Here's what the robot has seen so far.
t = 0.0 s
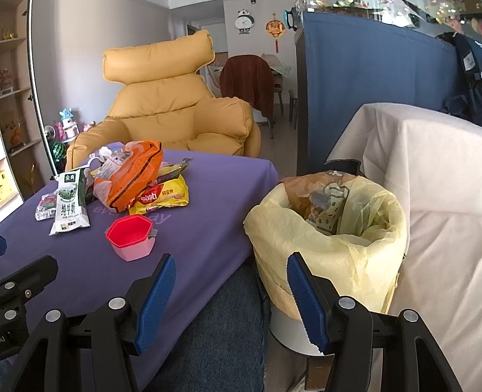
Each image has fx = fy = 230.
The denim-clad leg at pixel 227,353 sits 214 mm from the camera.
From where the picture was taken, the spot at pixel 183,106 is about 1110 mm away.
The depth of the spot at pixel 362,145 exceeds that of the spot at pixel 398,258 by 351 mm.
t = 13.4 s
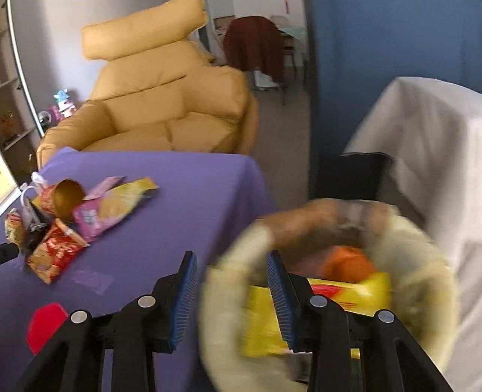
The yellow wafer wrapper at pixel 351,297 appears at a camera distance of 156 mm.
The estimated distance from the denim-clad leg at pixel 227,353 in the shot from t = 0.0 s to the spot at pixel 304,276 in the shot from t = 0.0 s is 187 mm.
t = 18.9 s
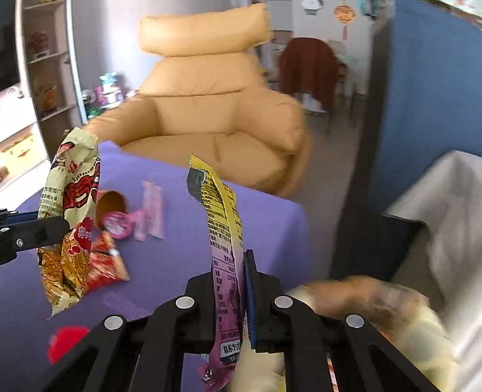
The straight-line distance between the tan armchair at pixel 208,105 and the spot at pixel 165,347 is 968 mm.
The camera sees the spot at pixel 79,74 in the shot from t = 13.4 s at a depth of 1833 mm.
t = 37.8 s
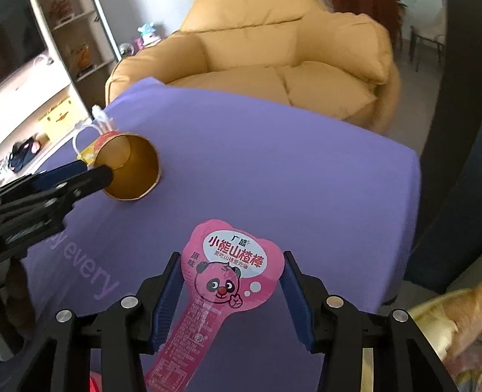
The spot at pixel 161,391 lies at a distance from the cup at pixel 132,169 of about 209 mm.
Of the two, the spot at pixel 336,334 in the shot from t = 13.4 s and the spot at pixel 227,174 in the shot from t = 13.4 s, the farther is the spot at pixel 227,174 in the shot from t = 13.4 s.
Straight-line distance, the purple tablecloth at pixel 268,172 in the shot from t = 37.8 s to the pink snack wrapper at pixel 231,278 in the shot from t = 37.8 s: 134 mm.
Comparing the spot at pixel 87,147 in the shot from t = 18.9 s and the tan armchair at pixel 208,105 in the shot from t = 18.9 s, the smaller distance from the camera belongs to the spot at pixel 87,147 in the shot from t = 18.9 s.
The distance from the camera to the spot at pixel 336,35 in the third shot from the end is 337 mm.
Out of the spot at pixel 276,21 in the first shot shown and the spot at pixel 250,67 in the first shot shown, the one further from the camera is the spot at pixel 276,21 in the first shot shown.
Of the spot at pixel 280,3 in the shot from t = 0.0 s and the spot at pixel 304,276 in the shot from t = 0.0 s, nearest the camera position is the spot at pixel 304,276 in the shot from t = 0.0 s.
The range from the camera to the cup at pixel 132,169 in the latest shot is 227 mm.
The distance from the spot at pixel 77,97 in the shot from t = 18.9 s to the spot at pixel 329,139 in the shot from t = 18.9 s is 2304 mm.
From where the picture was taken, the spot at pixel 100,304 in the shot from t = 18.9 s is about 228 mm away.
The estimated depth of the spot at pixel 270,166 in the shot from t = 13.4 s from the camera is 1393 mm.
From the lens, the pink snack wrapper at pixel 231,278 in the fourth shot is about 108 mm away.
